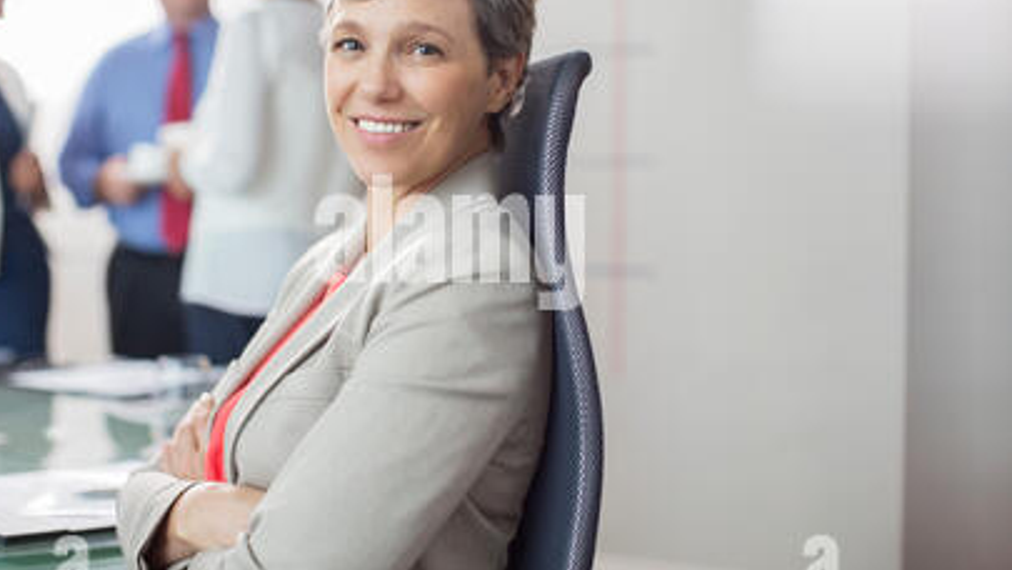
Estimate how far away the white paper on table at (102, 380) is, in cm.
215.0
